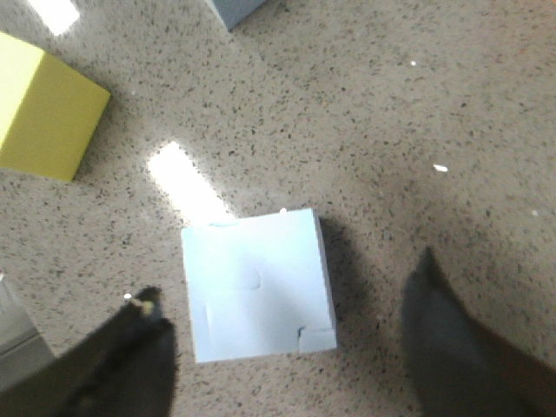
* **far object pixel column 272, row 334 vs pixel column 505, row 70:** Pixel column 505, row 70.
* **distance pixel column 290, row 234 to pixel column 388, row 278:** 8.3 centimetres.
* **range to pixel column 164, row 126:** 26.0 centimetres.
